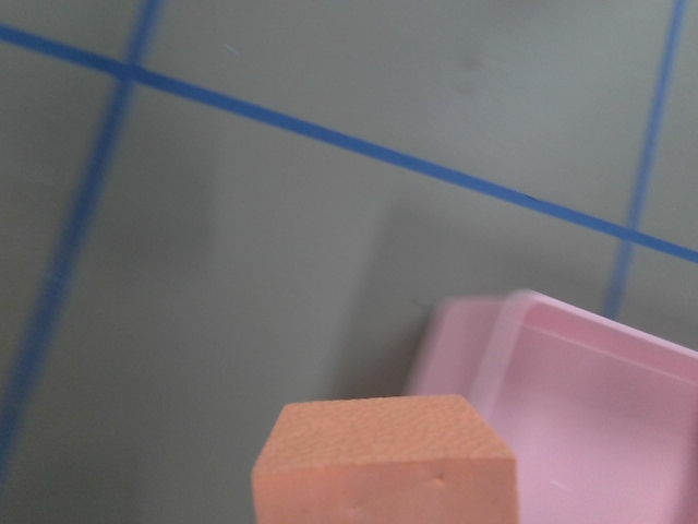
The spot at pixel 188,474 — depth? Give it in metres. Format: JSON
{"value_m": 0.339}
From the camera's point of view, which is nearer: the spot at pixel 142,31 or the spot at pixel 392,179? Format: JSON
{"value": "spot at pixel 142,31"}
How do the spot at pixel 11,503 and the spot at pixel 486,154 compare, which is closer to the camera? Format: JSON
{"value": "spot at pixel 11,503"}
The spot at pixel 142,31 from the spot at pixel 11,503, distance? Give it in metres. Format: JSON
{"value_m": 0.304}
Tell me the distance from the camera to the spot at pixel 124,182. Give it in metres. Format: JSON
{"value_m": 0.319}
What is the Euclidean distance between the spot at pixel 392,179 and the spot at pixel 491,238? Give it in metres. Format: JSON
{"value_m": 0.094}
